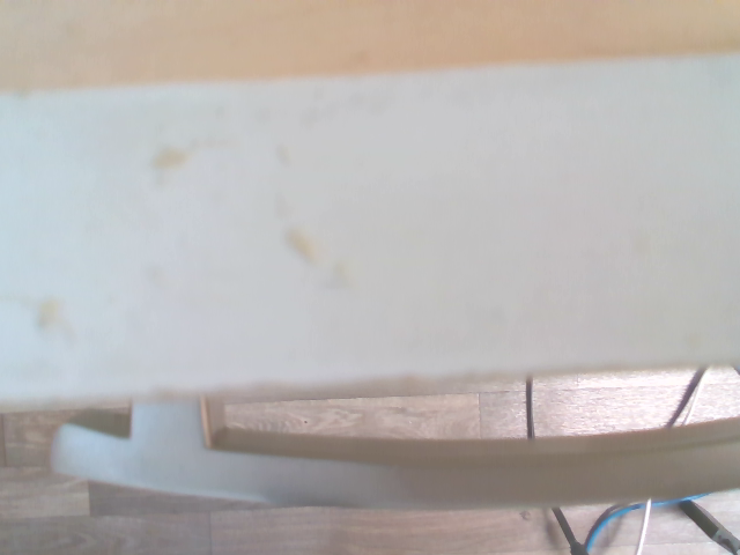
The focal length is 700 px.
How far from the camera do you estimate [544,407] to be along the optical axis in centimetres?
87.1

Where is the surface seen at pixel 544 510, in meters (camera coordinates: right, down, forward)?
(0.213, 0.295, 0.873)

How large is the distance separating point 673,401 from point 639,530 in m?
0.164

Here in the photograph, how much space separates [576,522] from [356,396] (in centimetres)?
31.2

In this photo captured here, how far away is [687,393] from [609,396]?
0.309 feet

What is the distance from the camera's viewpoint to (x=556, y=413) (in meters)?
0.871

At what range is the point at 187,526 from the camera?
2.884 ft

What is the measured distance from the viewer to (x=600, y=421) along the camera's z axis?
871mm

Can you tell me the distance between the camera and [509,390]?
2.857 feet

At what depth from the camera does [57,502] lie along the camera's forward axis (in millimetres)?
880

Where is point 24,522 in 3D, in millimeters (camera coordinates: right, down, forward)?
(-433, 312, 882)

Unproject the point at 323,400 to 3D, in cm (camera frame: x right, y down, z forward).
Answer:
(-6.1, 16.0, 87.2)

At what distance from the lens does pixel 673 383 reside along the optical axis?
0.869 meters

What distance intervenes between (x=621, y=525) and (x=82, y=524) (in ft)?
2.188

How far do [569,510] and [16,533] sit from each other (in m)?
0.688

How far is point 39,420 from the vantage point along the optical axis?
2.876ft

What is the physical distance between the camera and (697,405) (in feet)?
2.853

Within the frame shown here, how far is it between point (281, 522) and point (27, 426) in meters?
0.337
